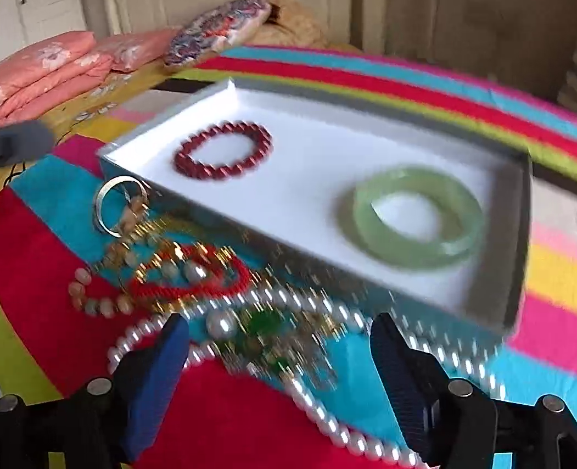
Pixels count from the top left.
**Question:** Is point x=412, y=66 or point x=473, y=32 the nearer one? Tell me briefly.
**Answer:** Going with point x=412, y=66.

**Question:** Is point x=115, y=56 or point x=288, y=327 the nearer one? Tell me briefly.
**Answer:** Going with point x=288, y=327.

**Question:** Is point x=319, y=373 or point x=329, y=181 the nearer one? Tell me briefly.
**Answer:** Going with point x=319, y=373.

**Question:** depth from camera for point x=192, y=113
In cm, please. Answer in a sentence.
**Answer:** It's 29.5 centimeters away.

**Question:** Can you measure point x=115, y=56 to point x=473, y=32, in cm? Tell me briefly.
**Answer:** Around 129.4 centimeters.

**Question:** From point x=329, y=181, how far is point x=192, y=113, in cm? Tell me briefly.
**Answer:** Roughly 15.5 centimeters in a straight line.

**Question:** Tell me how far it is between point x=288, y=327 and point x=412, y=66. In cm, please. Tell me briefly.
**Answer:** ~44.6 centimeters

